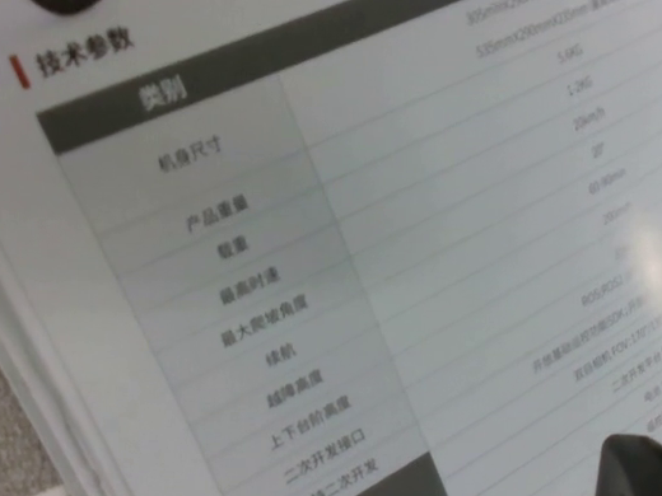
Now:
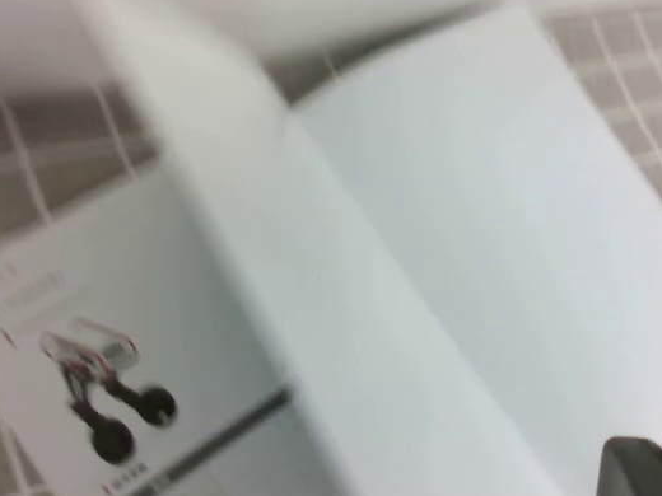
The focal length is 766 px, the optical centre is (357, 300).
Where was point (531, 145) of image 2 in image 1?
out of view
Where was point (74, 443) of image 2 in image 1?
out of view
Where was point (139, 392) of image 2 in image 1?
out of view
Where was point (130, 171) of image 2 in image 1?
out of view
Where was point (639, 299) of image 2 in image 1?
out of view
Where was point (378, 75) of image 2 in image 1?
out of view
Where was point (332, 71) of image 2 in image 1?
out of view
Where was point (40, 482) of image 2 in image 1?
out of view
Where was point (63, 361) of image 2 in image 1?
out of view
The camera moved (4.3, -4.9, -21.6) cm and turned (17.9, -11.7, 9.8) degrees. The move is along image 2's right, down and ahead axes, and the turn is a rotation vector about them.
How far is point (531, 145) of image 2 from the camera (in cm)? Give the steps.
Same point in image 1: out of view, so can't triangulate
Depth ≈ 51.5 cm
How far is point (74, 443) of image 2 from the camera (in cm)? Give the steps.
Same point in image 1: out of view, so can't triangulate
Depth ≈ 36.1 cm
